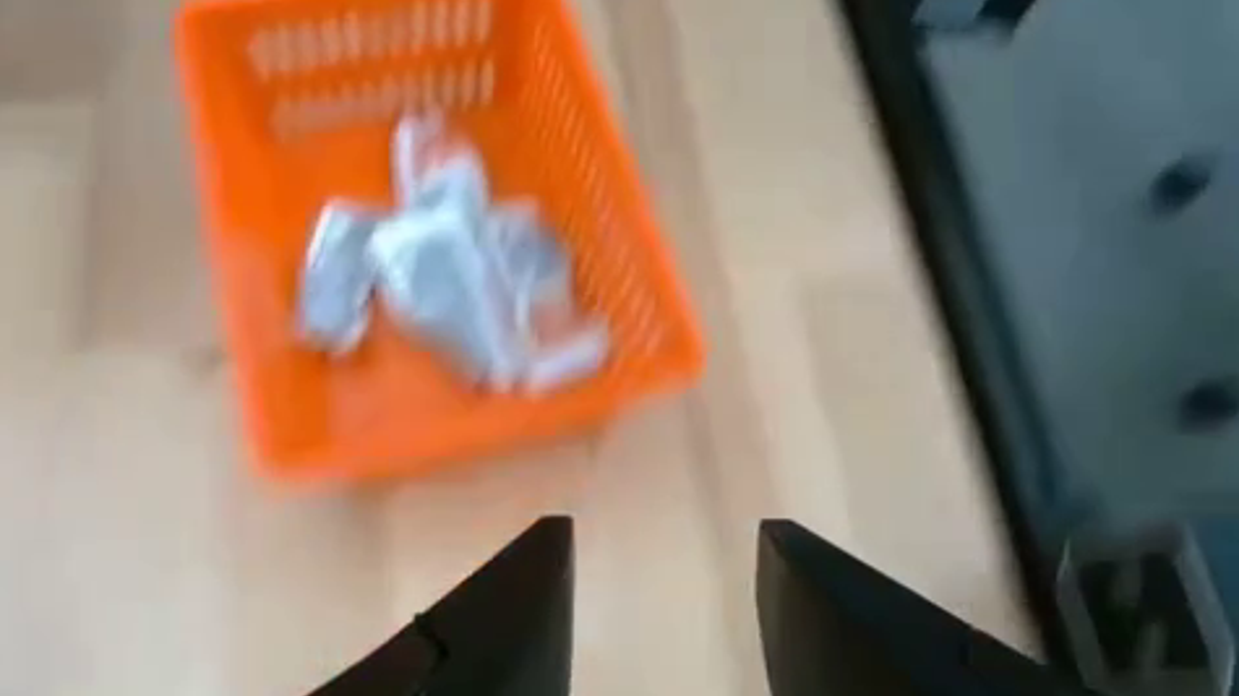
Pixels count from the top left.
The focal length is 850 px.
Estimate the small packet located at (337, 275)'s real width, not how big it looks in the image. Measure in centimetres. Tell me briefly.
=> Something like 2.2 cm.
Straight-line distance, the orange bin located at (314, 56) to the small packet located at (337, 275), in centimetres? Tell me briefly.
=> They're about 7.0 cm apart.
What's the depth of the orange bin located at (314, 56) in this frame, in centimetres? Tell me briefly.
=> 26.4 cm, roughly.
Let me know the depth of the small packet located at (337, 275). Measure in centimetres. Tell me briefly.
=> The small packet located at (337, 275) sits about 26.4 cm away.
